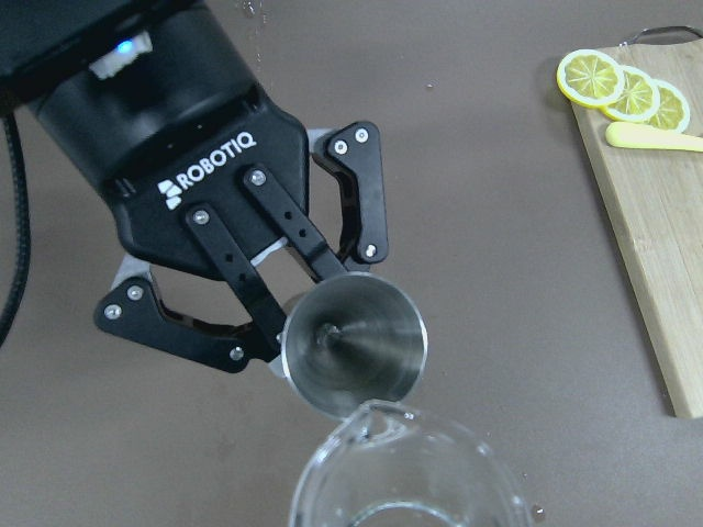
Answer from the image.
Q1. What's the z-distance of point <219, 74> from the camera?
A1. It's roughly 167 millimeters from the lens.

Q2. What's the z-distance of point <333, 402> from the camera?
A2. It's roughly 164 millimeters from the lens.

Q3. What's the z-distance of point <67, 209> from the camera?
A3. It's roughly 385 millimeters from the lens.

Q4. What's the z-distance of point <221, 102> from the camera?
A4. It's roughly 167 millimeters from the lens.

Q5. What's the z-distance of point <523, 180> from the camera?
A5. It's roughly 442 millimeters from the lens.

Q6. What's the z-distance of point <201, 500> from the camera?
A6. It's roughly 352 millimeters from the lens.

